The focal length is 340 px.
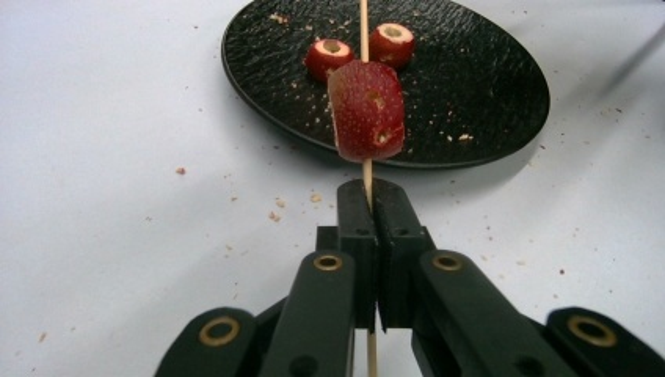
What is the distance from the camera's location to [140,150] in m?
0.18

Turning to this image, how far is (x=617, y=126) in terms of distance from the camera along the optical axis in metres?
0.23

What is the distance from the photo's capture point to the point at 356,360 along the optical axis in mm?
120

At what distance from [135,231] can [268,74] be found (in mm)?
113

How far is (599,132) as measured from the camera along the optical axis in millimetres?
228

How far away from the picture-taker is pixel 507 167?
198mm

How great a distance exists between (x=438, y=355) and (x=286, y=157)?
13.5 cm

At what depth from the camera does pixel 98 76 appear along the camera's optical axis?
209mm

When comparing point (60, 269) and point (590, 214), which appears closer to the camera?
point (60, 269)

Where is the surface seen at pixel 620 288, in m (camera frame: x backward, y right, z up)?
(-0.155, 0.132, -0.046)

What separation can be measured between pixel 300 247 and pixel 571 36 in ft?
1.10

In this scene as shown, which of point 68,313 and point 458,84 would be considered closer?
point 68,313

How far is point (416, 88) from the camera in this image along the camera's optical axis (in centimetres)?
22.1

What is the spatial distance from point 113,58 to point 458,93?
22.7cm

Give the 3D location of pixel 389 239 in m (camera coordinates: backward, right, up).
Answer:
(-0.076, 0.013, -0.011)

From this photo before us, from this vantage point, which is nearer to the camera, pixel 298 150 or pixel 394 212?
pixel 394 212

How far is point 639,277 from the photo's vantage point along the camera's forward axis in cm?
16.0
